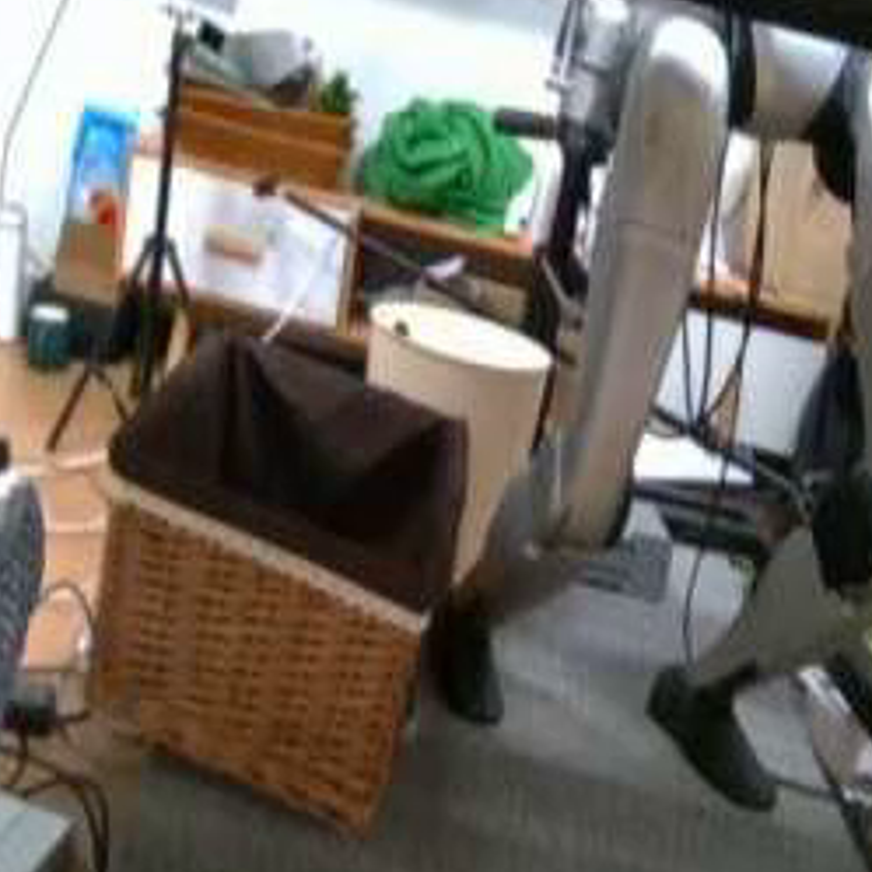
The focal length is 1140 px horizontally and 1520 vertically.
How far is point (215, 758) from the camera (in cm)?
108.4
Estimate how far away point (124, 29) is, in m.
2.598
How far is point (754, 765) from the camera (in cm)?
129.7
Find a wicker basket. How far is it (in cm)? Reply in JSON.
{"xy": [246, 660], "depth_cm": 105.5}
